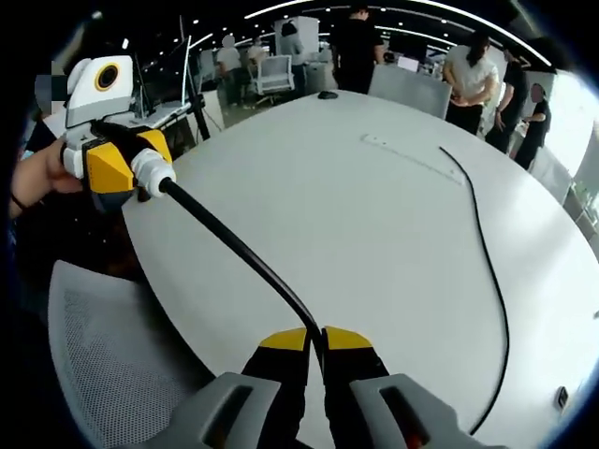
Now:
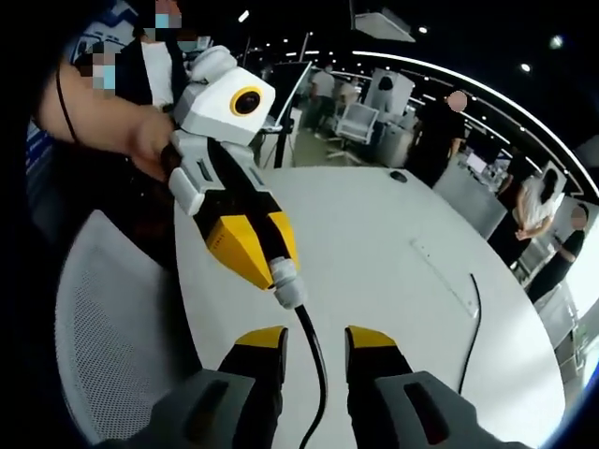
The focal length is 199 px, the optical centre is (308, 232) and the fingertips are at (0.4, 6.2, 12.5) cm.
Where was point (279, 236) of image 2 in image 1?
[145, 142]
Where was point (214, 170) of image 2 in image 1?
[93, 135]
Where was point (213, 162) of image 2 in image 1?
[94, 133]
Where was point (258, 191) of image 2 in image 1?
[131, 127]
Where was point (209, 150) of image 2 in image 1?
[92, 128]
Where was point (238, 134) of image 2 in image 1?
[112, 105]
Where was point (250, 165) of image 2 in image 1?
[130, 120]
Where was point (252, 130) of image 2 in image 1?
[123, 96]
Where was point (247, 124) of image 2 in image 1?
[117, 93]
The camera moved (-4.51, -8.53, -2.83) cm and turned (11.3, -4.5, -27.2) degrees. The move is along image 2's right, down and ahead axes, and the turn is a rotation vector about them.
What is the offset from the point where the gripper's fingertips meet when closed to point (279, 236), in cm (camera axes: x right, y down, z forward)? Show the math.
In image 1: (145, 142)
Lens distortion: too large to triangulate
Estimated depth ≈ 13.1 cm
Right of the camera = (x - centre x) · depth / focal length = (279 - 308) · 13.1 / 199 = -1.9 cm
Down from the camera = (y - centre y) · depth / focal length = (236 - 232) · 13.1 / 199 = 0.3 cm
From the fingertips = (right, down, depth) - fingertips = (-1.9, 0.3, 13.1) - (0.4, 6.2, 12.5) = (-2.3, -5.9, 0.6) cm
Would closing now pinch that exact spot? no
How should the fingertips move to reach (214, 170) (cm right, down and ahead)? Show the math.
In image 1: (93, 135)
Lens distortion: too large to triangulate
Estimated depth ≈ 13.2 cm
Right of the camera ≈ -7.0 cm
Down from the camera ≈ -4.7 cm
From the fingertips = (right, down, depth) - fingertips = (-7.0, -4.7, 13.2) - (0.4, 6.2, 12.5) = (-7.4, -10.9, 0.7) cm
Would closing now pinch that exact spot? no
